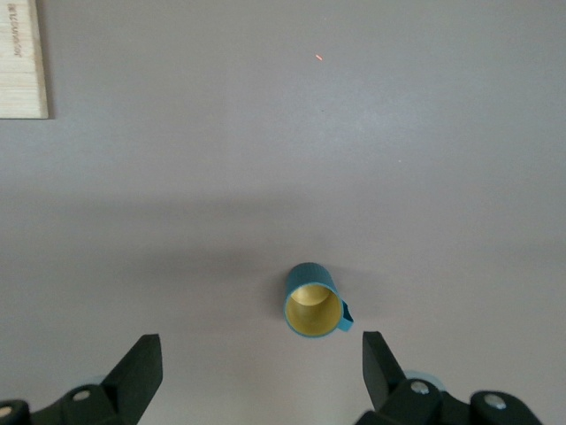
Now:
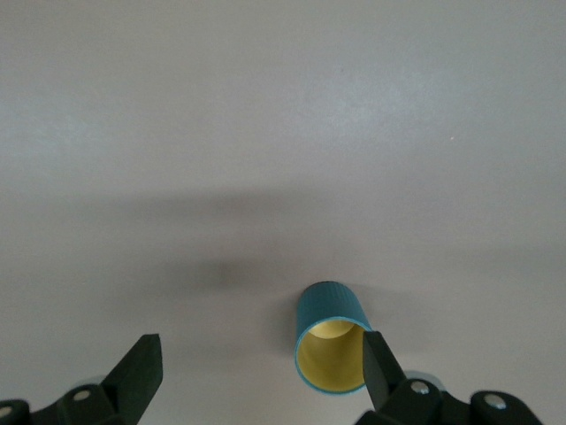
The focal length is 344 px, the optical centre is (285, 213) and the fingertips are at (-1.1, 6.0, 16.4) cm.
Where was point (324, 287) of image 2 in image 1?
[306, 266]
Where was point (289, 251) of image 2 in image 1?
[280, 240]
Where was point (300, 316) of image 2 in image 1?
[288, 285]
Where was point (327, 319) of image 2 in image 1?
[310, 283]
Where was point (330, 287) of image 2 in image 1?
[310, 266]
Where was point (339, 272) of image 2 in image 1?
[318, 256]
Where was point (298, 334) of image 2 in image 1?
[286, 295]
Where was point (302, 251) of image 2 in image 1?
[291, 241]
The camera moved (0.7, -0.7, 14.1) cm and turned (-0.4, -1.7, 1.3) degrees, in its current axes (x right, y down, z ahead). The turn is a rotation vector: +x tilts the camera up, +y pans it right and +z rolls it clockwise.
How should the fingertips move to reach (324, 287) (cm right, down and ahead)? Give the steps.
Same point in image 1: (306, 266)
Lens distortion: small
Without the rotation = (306, 266) rotated by (0.4, 1.7, -1.3) degrees = (317, 263)
Shift in y = 263 − 287 = -24 px
Pixels from centre = 263 − 213 = 50 px
Depth = (focal length × move down − pixels from centre × move ahead) ÷ shift = (344 × (-0.7) − 50 × 14.1) ÷ (-24) = (-240.8 − 705) ÷ (-24) = -945.8 ÷ (-24) = 39.4 cm
Right of the camera = (x − centre x) × depth ÷ focal length = (324 − 285) × 39.4 ÷ 344 = 4.5 cm
Down from the camera = (y − centre y) × depth ÷ focal length = (287 − 213) × 39.4 ÷ 344 = 8.5 cm
Offset = (right, down, depth) − fingertips = (4.5, 8.5, 39.4) − (-1.1, 6.0, 16.4) = (5.6, 2.5, 23.0) cm
Between the fingers? no
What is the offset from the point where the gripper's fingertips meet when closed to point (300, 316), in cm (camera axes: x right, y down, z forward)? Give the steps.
Same point in image 1: (288, 285)
Lens distortion: small
Without the rotation = (288, 285) rotated by (0.4, 1.7, -1.3) degrees = (300, 282)
Shift in y = 282 − 316 = -34 px
Pixels from centre = 282 − 213 = 69 px
Depth = (focal length × move down − pixels from centre × move ahead) ÷ shift = (344 × (-0.7) − 69 × 14.1) ÷ (-34) = (-240.8 − 972.9) ÷ (-34) = -1213.7 ÷ (-34) = 35.7 cm
Right of the camera = (x − centre x) × depth ÷ focal length = (300 − 285) × 35.7 ÷ 344 = 1.6 cm
Down from the camera = (y − centre y) × depth ÷ focal length = (316 − 213) × 35.7 ÷ 344 = 10.7 cm
Offset = (right, down, depth) − fingertips = (1.6, 10.7, 35.7) − (-1.1, 6.0, 16.4) = (2.7, 4.7, 19.3) cm
Between the fingers? no
